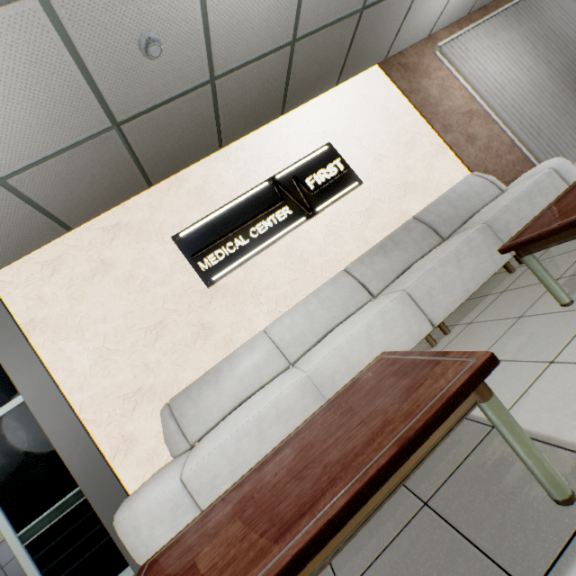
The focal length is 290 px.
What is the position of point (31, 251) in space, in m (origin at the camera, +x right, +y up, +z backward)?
(-2.78, 0.40, -3.13)

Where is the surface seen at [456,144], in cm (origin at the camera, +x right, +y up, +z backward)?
(251, 214, -429)

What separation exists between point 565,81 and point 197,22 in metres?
5.98

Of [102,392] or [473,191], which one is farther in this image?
[473,191]

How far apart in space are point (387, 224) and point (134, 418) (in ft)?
12.3

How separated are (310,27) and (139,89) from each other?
191 centimetres

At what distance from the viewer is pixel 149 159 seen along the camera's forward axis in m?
3.11

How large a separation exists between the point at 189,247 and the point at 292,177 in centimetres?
156

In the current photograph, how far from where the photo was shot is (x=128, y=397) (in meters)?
3.00

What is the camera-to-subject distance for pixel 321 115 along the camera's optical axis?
13.4 ft

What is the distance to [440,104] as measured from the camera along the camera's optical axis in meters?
4.44

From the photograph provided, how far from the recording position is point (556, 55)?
15.9 feet

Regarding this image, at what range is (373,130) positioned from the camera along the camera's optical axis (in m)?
4.16

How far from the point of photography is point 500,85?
4551 millimetres

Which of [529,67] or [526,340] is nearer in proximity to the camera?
[526,340]

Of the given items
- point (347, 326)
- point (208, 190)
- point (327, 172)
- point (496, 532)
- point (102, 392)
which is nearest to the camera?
point (496, 532)

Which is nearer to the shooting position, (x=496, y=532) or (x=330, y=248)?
(x=496, y=532)

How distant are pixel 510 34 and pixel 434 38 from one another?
4.46 ft

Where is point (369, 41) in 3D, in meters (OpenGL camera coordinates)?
(1.08, 3.27, -3.82)

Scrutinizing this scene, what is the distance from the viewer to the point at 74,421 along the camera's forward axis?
2.86 m

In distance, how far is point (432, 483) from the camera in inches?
53.7

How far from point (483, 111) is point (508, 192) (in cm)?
199

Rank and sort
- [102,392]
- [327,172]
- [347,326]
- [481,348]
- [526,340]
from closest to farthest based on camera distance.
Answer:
[526,340] → [481,348] → [347,326] → [102,392] → [327,172]
